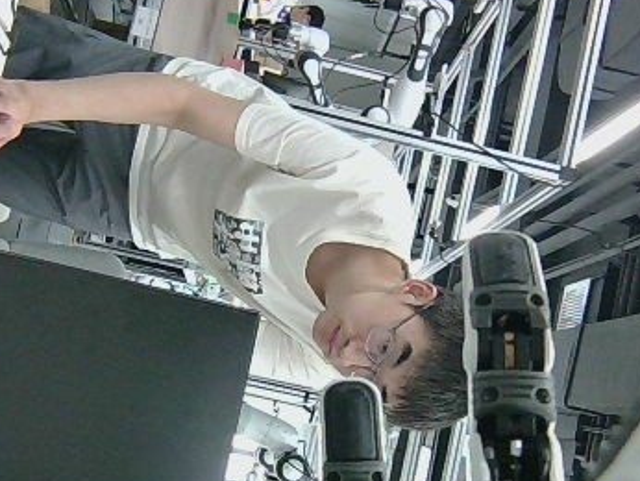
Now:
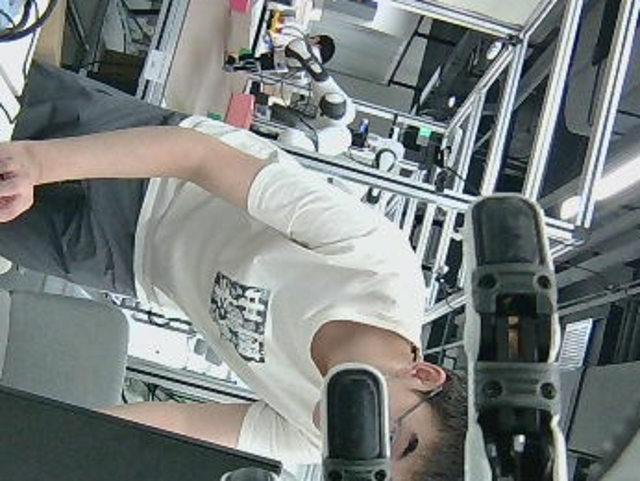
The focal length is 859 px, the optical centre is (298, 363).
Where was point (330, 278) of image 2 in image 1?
[318, 204]
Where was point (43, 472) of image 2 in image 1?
[42, 327]
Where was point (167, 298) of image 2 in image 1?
[166, 237]
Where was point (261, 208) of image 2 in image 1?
[249, 144]
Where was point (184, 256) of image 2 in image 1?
[180, 195]
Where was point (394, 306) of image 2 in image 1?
[382, 224]
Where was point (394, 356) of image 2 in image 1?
[386, 274]
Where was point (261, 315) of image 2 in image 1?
[256, 246]
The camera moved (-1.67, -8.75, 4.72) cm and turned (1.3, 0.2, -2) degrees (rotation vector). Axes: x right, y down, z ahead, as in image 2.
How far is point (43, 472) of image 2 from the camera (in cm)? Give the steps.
Match in image 1: (42, 327)
Lens distortion: small
Without the rotation = (42, 327) rotated by (-1.3, -0.2, 2) degrees = (40, 338)
Parallax in y = 338 − 472 = -134 px
Pixels from centre = 338 − 363 = -25 px
Depth = (focal length × move down − pixels from centre × move ahead) ÷ parallax = (859 × (-8.75) − (-25) × 4.72) ÷ (-134) = (-7516.25 − (-118)) ÷ (-134) = -7398.25 ÷ (-134) = 55.2 cm
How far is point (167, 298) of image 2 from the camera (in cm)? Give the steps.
Match in image 1: (166, 237)
Lens distortion: small
Without the rotation = (166, 237) rotated by (-1.3, -0.2, 2) degrees = (167, 252)
Parallax in y = 252 − 298 = -46 px
Pixels from centre = 252 − 363 = -111 px
Depth = (focal length × move down − pixels from centre × move ahead) ÷ parallax = (859 × (-8.75) − (-111) × 4.72) ÷ (-46) = (-7516.25 − (-523.92)) ÷ (-46) = -6992.33 ÷ (-46) = 152.0 cm
